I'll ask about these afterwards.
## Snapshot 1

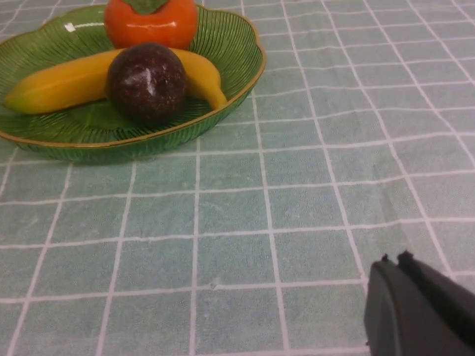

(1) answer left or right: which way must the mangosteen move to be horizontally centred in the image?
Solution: right
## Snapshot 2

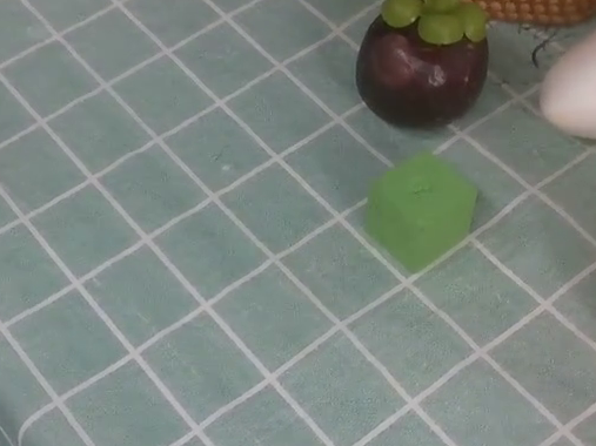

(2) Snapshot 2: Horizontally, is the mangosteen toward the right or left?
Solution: right
